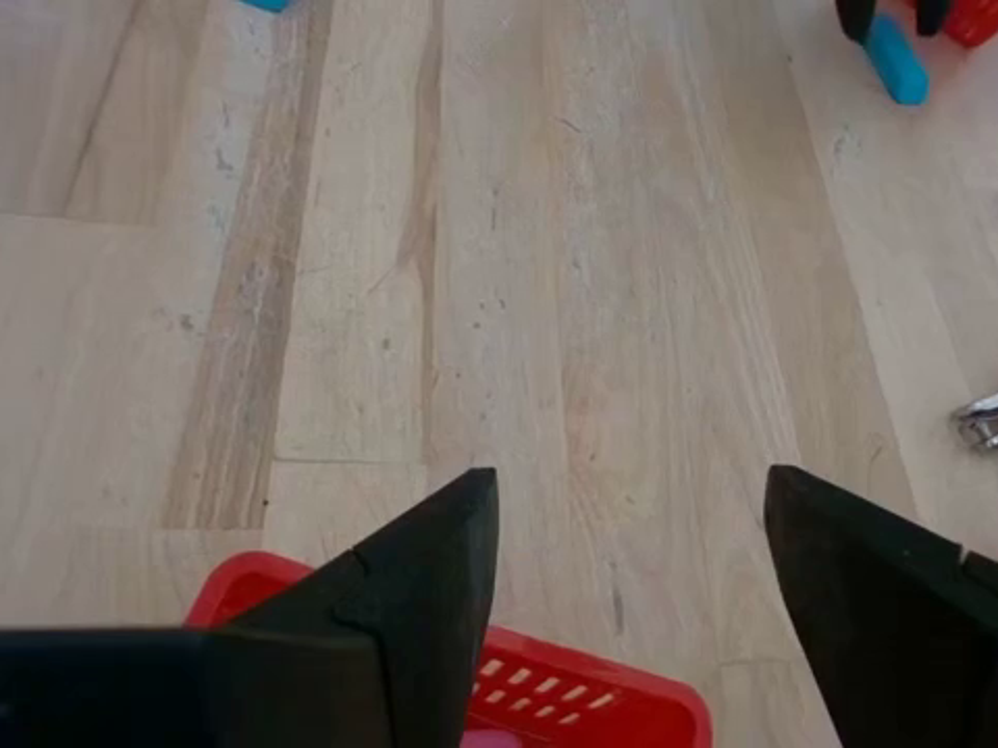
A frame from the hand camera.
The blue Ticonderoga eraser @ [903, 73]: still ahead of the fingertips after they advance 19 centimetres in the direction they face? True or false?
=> True.
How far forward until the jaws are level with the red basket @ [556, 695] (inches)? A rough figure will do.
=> 1 inch.
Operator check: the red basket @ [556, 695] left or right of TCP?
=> Left.
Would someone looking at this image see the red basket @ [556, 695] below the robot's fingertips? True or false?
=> True.
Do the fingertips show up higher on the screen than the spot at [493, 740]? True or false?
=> True.
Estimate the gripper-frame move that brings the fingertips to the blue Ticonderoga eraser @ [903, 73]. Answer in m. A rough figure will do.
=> Move the gripper 0.18 metres to the right, 0.08 metres up and 0.31 metres forward.
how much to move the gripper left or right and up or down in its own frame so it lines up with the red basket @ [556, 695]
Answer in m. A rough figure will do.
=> To center the red basket @ [556, 695] on the tool axis, the gripper moves 0.01 metres to the left and 0.07 metres down.
